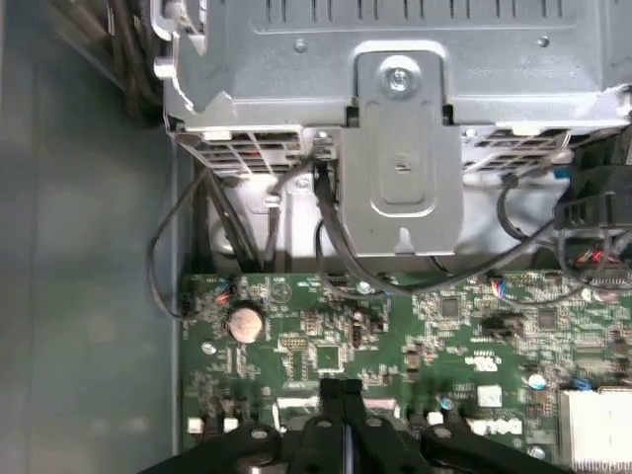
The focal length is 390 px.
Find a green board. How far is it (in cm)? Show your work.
Position in the image: (429, 351)
Endpoints: (180, 358), (624, 374)
Size in the image = √((624 - 180)² + (374 - 358)²) = 444 px
Real size ≈ 26.7 cm
Distance = focal length · real size / size in the image = 390 · 26.7 / 444 = 23.5 cm
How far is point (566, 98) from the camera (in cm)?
16.0
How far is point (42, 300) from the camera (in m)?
0.123
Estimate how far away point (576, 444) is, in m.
0.222
